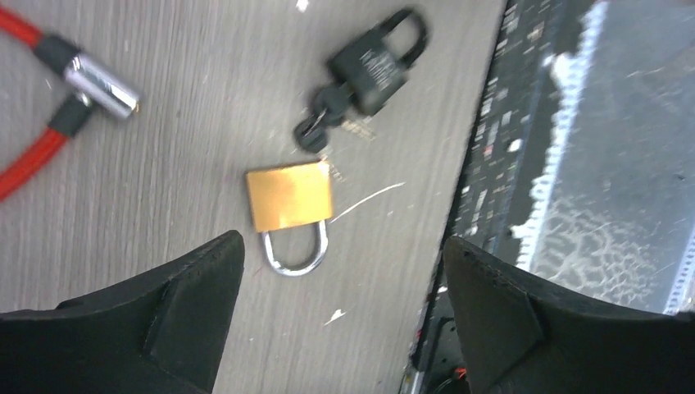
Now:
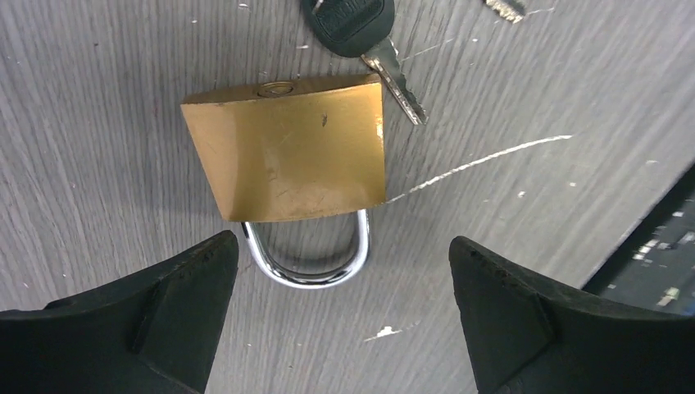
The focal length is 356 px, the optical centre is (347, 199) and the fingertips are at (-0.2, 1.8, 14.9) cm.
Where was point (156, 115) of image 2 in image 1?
[226, 183]
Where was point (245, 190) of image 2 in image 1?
[269, 211]
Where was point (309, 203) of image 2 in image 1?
[298, 217]
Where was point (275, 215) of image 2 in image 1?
[282, 224]
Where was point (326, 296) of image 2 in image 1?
[302, 288]
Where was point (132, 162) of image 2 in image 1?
[207, 207]
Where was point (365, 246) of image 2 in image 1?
[323, 246]
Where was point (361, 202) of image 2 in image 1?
[322, 215]
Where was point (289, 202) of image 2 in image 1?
[289, 217]
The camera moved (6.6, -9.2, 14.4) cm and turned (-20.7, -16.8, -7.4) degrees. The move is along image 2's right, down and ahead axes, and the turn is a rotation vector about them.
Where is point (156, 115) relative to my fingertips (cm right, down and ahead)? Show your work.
Same point in image 1: (226, 183)
Lens distortion: small
Corrected for the turn = (226, 183) rotated by (20.7, 16.8, 7.4) degrees = (342, 40)
Disparity in x = 342 - 156 = 186 px
Pixels from centre = 342 - 347 = -5 px
Depth = (focal length * move right - pixels from centre * move ahead) / disparity = (356 * 6.6 - (-5) * 14.4) / 186 = (2349.6 - (-72)) / 186 = 2421.6 / 186 = 13.0 cm
Right of the camera = (x - centre x) * depth / focal length = (156 - 347) * 13.0 / 356 = -7.0 cm
Down from the camera = (y - centre y) * depth / focal length = (115 - 199) * 13.0 / 356 = -3.1 cm
Offset = (right, down, depth) - fingertips = (-7.0, -3.1, 13.0) - (-0.2, 1.8, 14.9) = (-6.8, -4.9, -1.9) cm
Between the fingers? no
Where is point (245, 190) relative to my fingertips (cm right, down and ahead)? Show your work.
Same point in image 1: (269, 211)
Lens distortion: small
Corrected for the turn = (269, 211) rotated by (20.7, 16.8, 7.4) degrees = (382, 75)
Disparity in x = 382 - 245 = 137 px
Pixels from centre = 382 - 347 = 35 px
Depth = (focal length * move right - pixels from centre * move ahead) / disparity = (356 * 6.6 - 35 * 14.4) / 137 = (2349.6 - 504) / 137 = 1845.6 / 137 = 13.5 cm
Right of the camera = (x - centre x) * depth / focal length = (245 - 347) * 13.5 / 356 = -3.9 cm
Down from the camera = (y - centre y) * depth / focal length = (190 - 199) * 13.5 / 356 = -0.3 cm
Offset = (right, down, depth) - fingertips = (-3.9, -0.3, 13.5) - (-0.2, 1.8, 14.9) = (-3.7, -2.1, -1.4) cm
Between the fingers? no
